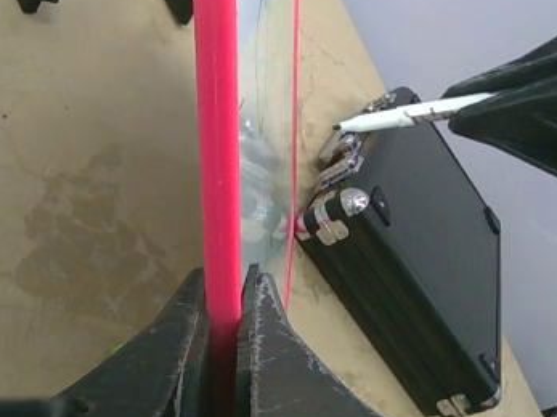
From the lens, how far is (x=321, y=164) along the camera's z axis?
0.559 metres

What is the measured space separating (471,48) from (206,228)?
31.06 inches

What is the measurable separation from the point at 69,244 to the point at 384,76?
0.668m

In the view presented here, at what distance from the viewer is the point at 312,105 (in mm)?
611

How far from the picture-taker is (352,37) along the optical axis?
32.00 inches

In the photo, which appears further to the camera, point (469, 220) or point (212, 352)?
point (469, 220)

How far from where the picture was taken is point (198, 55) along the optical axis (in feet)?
0.316

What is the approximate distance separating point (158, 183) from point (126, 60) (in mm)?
91

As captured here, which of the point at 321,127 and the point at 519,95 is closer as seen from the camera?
the point at 519,95

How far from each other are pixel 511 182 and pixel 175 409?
0.776m

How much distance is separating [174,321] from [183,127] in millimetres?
316

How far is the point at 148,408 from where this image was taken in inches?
3.10

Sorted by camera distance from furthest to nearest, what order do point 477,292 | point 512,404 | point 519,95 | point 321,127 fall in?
point 512,404 > point 321,127 > point 477,292 > point 519,95

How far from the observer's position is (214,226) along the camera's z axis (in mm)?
107

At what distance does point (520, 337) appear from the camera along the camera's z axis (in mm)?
799

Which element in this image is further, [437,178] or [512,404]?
[512,404]

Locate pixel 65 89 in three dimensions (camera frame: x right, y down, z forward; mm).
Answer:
(-119, -67, 344)

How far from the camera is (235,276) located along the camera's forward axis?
111 millimetres

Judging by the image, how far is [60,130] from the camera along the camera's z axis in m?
0.328

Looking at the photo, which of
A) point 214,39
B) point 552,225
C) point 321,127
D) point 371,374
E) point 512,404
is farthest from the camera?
point 552,225

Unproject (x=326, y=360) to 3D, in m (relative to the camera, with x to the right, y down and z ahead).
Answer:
(0.033, 0.104, 0.436)

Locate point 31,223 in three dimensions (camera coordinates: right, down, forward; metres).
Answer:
(-0.115, 0.007, 0.287)

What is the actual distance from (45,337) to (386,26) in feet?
2.404
